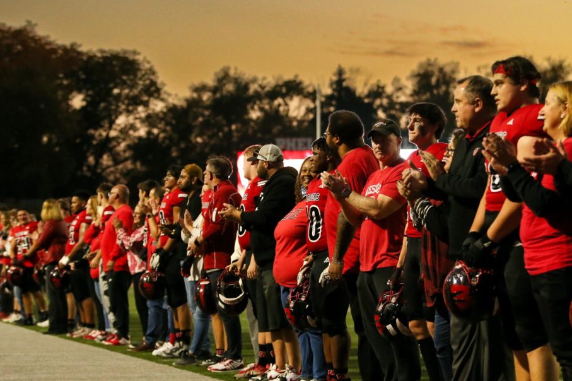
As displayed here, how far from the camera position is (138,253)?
14510mm

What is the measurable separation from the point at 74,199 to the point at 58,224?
62cm

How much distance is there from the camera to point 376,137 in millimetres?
8363

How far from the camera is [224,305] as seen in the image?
11.1m

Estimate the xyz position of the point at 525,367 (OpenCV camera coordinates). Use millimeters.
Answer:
(1401, 1034, 6795)

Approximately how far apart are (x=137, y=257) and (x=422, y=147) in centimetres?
701

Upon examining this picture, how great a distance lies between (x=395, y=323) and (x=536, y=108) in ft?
6.56

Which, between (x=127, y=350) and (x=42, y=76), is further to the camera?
(x=42, y=76)

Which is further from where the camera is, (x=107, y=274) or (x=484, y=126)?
(x=107, y=274)

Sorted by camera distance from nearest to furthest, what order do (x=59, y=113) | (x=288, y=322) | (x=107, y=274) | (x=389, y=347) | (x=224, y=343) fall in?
(x=389, y=347)
(x=288, y=322)
(x=224, y=343)
(x=107, y=274)
(x=59, y=113)

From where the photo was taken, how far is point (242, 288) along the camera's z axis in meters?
11.1

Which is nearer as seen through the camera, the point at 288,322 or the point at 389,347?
the point at 389,347

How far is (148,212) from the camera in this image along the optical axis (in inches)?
555

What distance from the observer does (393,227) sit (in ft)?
27.2

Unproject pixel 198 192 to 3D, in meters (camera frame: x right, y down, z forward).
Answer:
(-0.98, 0.02, 13.16)

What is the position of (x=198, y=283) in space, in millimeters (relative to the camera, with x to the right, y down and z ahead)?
(-890, 951, 11890)

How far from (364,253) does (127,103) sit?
66301 millimetres

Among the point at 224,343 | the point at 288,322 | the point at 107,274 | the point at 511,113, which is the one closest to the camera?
the point at 511,113

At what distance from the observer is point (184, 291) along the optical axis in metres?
13.2

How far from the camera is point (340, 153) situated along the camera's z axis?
359 inches

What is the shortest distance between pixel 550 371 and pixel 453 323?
0.87m

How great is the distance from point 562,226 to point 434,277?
1.34 meters

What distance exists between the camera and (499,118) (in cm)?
696
